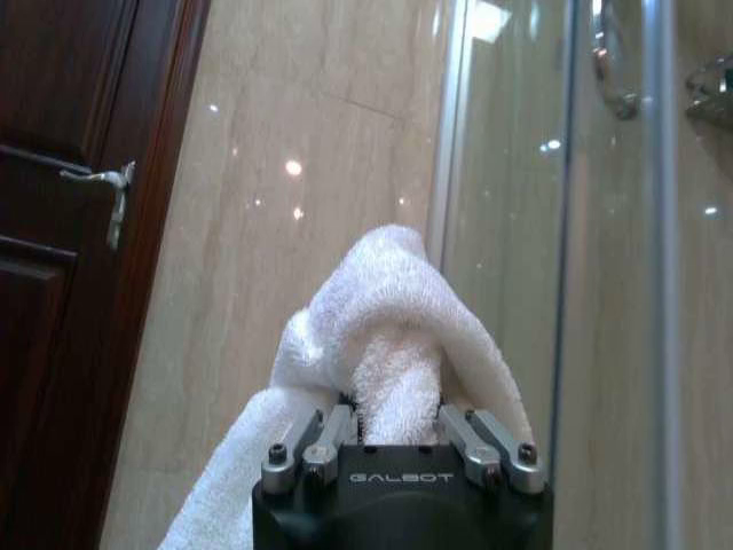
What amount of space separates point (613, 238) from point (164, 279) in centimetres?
69.9

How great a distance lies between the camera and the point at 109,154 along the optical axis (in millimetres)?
782

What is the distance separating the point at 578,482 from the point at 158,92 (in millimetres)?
827

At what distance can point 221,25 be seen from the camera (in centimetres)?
76.4

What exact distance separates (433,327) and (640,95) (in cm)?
34.6

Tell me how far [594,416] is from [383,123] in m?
0.61

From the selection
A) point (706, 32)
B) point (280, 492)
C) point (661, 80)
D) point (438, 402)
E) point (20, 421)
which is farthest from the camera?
point (706, 32)

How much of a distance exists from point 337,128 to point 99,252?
52.9 cm

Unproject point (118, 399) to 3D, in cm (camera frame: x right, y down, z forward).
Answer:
(-43.1, 15.3, 62.3)

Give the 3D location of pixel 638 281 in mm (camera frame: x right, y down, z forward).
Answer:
(248, 1, 340)

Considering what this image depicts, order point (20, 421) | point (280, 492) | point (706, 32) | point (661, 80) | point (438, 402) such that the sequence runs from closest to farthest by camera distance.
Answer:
point (280, 492) → point (438, 402) → point (661, 80) → point (20, 421) → point (706, 32)

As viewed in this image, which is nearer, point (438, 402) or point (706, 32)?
point (438, 402)

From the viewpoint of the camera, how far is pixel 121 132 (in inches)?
31.17

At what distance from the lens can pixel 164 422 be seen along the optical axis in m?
0.65

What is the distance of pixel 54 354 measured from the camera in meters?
0.72

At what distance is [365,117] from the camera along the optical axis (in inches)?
31.56

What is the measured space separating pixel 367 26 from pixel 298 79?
0.19m

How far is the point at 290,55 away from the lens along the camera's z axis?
785mm

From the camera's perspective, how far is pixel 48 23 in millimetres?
793

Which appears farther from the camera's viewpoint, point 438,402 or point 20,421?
point 20,421

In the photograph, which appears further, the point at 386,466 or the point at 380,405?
the point at 380,405

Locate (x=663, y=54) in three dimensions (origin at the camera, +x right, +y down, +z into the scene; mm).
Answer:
(278, -161, 349)

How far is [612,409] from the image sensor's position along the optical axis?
338mm
